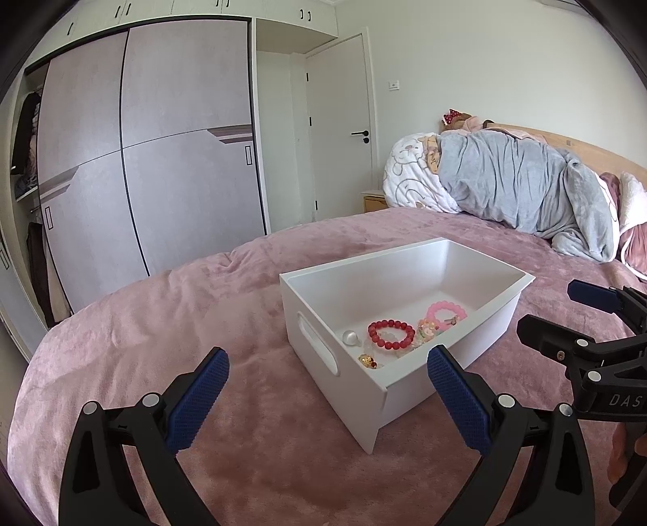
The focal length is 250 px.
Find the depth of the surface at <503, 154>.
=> 29 in
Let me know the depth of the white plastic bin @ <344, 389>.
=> 7 in
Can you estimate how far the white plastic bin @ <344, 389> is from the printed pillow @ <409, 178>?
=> 39 in
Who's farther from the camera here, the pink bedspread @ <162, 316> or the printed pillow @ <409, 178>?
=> the printed pillow
